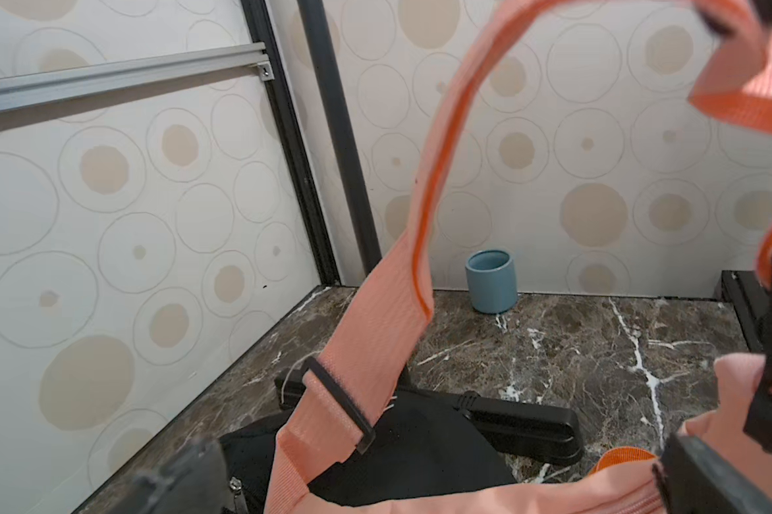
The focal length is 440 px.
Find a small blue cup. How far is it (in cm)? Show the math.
Location: (491, 280)
Opposite edges: (467, 285), (516, 278)
Apparent size = sqrt((516 - 467)^2 + (285 - 278)^2) = 49 px
True size ≈ 7.5 cm
Distance from the camera = focal length * true size / apparent size = 440 * 7.5 / 49 = 67.3 cm
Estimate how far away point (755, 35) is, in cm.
8.5
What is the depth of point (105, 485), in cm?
54.6
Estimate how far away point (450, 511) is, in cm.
27.3
